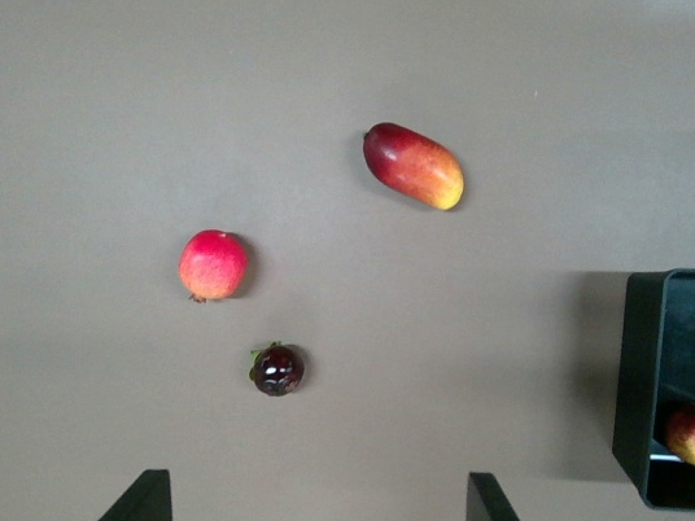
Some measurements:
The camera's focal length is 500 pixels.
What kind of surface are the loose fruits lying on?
A plain grey surface
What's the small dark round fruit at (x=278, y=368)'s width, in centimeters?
6.2 cm
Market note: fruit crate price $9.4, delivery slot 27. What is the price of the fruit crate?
The fruit crate costs $9.4.
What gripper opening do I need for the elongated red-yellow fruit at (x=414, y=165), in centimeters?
6.3 cm
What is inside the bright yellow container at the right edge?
The container is dark, not yellow; it holds a reddish fruit.
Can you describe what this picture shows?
Seen from above, three fruits that look like a mango, a pomegranate and a mangosteen lie spread out near a dark container with another reddish fruit inside, with two dark gripper tips at the bottom edge.
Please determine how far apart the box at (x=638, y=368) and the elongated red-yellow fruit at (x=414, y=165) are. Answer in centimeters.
31.9 cm
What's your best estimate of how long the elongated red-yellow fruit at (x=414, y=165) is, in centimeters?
12.0 cm
